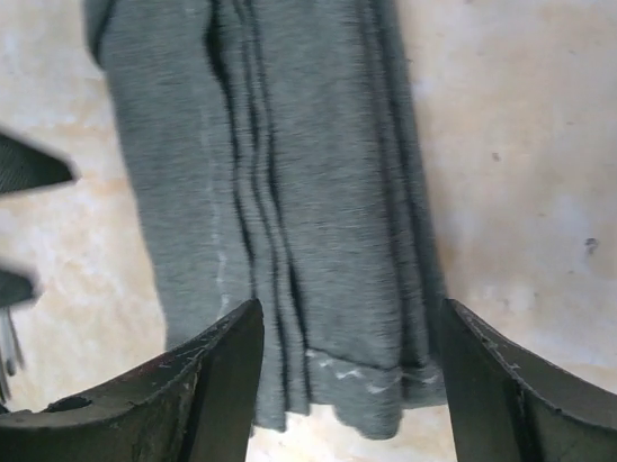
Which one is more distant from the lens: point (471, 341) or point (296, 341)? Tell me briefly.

Point (296, 341) is further away.

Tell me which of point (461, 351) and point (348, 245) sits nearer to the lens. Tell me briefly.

Point (461, 351), it seems.

